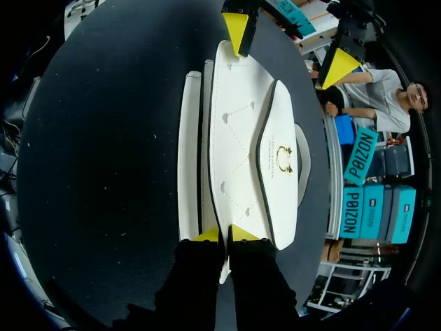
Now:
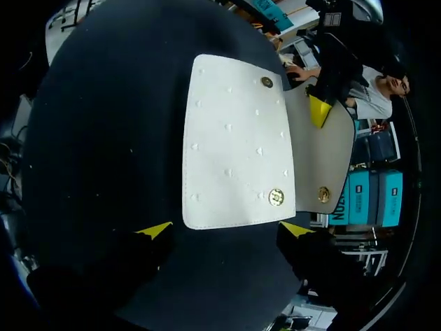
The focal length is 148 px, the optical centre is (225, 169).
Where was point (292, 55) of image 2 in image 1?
[312, 62]
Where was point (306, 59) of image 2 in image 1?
hidden
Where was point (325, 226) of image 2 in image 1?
[336, 238]
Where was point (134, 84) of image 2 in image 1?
[164, 61]
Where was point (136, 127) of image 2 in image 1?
[164, 108]
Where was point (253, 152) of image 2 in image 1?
moved
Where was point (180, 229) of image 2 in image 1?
hidden
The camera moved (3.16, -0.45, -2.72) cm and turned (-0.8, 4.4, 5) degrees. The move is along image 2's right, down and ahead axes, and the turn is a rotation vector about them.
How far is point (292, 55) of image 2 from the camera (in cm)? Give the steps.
Match in image 1: (312, 62)
Lens distortion: too large to triangulate
Depth ~ 225.5 cm
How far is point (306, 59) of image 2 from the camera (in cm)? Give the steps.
Match in image 1: hidden, so can't triangulate
Depth ~ 206.4 cm
